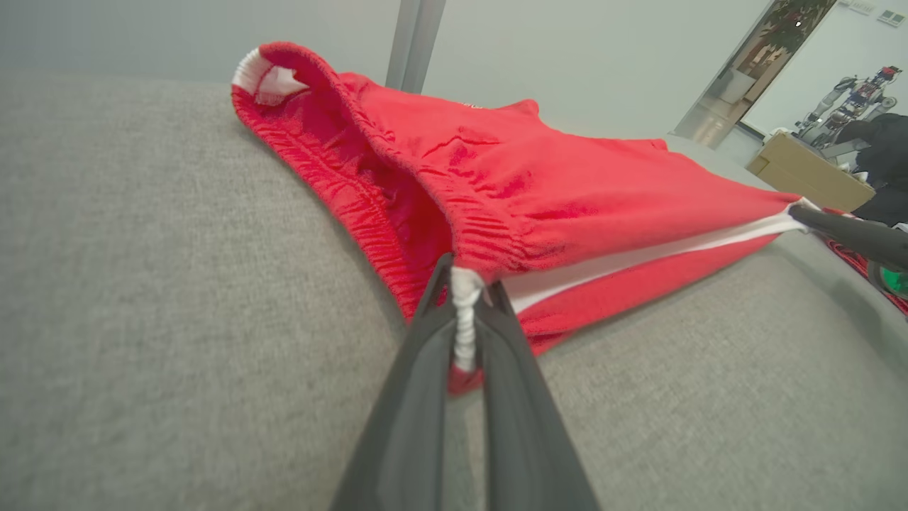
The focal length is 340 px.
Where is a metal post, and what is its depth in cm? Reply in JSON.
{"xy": [415, 36], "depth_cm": 52.3}
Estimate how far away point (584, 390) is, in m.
0.120
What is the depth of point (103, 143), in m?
0.134
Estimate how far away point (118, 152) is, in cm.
13.2
